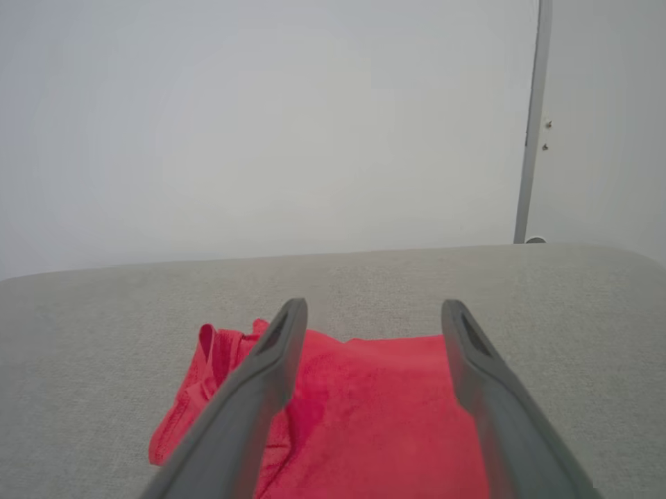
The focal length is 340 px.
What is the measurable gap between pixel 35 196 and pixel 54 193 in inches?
1.94

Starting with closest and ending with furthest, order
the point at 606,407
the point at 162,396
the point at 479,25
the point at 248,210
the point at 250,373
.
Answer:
the point at 250,373 → the point at 606,407 → the point at 162,396 → the point at 479,25 → the point at 248,210

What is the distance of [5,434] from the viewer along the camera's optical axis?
0.300m

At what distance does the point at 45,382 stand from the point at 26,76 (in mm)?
591

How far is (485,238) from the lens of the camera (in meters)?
0.624

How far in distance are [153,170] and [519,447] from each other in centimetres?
74.6

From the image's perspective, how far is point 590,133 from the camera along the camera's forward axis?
1.710ft

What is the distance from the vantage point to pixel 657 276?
331 millimetres

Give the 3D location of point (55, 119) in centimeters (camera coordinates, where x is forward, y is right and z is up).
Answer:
(66.1, -51.3, 24.1)

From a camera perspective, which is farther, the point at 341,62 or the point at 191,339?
the point at 341,62

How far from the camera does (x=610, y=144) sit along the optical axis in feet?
1.709

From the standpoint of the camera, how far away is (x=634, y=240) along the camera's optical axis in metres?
0.580

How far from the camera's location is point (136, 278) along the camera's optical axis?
1.699 feet

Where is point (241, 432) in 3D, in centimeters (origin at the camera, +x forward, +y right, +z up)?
(6.6, -1.7, -3.5)

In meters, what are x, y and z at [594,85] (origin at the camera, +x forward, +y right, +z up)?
(0.489, 0.417, 0.264)

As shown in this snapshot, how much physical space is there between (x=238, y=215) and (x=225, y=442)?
25.87 inches

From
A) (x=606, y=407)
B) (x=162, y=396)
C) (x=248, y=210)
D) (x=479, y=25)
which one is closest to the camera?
(x=606, y=407)

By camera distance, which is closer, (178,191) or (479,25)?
(479,25)

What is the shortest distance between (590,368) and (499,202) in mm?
401

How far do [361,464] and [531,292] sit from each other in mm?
257

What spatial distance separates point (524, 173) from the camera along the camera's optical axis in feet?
1.827

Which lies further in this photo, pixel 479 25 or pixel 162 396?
pixel 479 25

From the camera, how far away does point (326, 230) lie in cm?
67.6
